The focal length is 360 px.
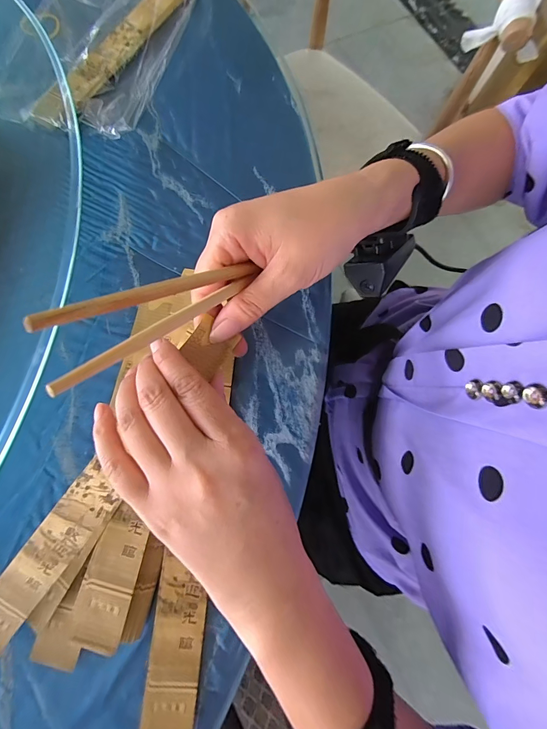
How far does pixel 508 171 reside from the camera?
292 millimetres

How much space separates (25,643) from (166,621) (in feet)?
0.319

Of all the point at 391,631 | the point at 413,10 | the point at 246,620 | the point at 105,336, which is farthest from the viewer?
the point at 413,10

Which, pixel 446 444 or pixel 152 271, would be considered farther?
pixel 152 271

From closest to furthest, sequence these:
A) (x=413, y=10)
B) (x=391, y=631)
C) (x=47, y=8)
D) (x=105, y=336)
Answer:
1. (x=105, y=336)
2. (x=47, y=8)
3. (x=391, y=631)
4. (x=413, y=10)

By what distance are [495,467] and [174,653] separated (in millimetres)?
229

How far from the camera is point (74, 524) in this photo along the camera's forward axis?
0.795 ft

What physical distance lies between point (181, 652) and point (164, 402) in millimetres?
182

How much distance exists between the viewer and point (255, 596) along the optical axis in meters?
0.202

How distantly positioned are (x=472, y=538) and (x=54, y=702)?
0.281m

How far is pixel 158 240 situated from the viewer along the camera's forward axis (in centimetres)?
31.6

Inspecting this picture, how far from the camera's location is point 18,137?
0.313 m

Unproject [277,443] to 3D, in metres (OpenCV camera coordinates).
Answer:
(0.001, 0.057, 0.294)

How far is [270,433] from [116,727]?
0.204 meters

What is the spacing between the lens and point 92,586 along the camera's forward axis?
0.256 meters

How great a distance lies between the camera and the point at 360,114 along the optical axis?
713 millimetres

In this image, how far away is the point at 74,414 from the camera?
290 mm

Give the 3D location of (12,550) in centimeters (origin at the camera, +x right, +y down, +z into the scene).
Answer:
(-19.1, 13.1, 27.1)

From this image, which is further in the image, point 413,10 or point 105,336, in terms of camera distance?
point 413,10

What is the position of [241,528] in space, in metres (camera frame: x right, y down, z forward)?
(-0.017, 0.077, 0.190)

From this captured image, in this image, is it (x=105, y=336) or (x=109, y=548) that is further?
(x=105, y=336)

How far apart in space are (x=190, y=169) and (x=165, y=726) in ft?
1.381

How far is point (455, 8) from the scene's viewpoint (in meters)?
1.304
